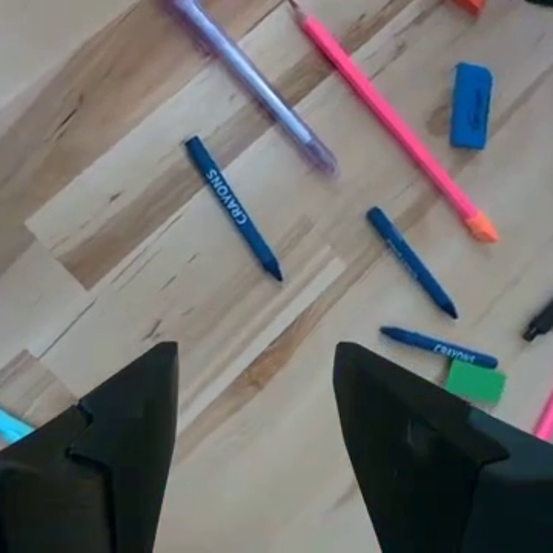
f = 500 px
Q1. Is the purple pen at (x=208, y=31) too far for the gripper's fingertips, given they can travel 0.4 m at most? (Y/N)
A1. N

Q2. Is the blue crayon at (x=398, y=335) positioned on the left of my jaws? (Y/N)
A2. N

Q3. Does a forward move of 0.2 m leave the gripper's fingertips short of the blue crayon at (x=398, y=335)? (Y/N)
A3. N

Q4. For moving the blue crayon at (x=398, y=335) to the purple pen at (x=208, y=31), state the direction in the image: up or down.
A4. up

